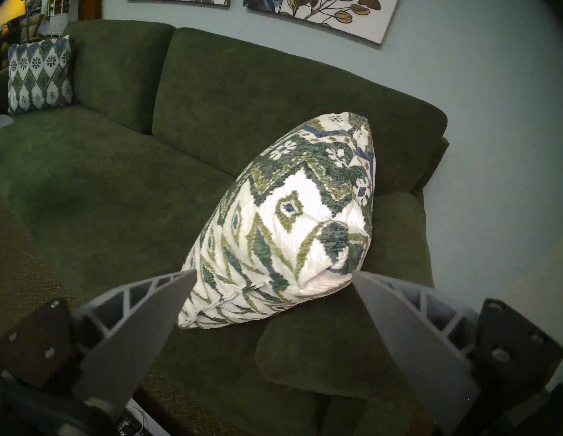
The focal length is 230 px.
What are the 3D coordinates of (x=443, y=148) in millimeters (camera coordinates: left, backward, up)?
(-600, -795, 253)

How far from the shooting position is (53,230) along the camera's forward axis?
0.521 meters

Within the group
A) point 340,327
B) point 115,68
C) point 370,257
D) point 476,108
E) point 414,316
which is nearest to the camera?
point 414,316

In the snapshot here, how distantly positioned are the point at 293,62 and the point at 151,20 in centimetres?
111.7

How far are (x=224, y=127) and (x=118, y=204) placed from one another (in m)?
0.411

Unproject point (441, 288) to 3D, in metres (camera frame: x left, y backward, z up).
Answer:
(-0.964, -1.308, -0.428)

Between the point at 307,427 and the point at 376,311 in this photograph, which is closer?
the point at 376,311

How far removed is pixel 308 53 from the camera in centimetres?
90.6

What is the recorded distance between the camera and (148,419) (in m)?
0.596

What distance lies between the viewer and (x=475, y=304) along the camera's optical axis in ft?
4.110

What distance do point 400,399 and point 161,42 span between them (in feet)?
4.017

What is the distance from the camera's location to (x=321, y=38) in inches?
33.46

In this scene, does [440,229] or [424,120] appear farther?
[440,229]

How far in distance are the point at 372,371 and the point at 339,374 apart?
48 millimetres

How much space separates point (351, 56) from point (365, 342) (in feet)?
3.248

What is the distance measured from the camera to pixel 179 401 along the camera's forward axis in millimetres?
735

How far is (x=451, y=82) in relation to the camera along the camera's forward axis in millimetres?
740

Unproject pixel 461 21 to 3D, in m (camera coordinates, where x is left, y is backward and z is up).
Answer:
(-0.630, -0.594, 0.675)

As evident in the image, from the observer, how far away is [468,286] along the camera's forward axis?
1.215 m

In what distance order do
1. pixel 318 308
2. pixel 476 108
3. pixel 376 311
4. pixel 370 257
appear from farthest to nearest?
pixel 476 108 > pixel 370 257 > pixel 318 308 > pixel 376 311

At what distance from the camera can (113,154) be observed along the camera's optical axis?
0.764m

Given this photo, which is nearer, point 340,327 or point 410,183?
point 340,327

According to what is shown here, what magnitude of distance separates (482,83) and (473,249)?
0.798 metres
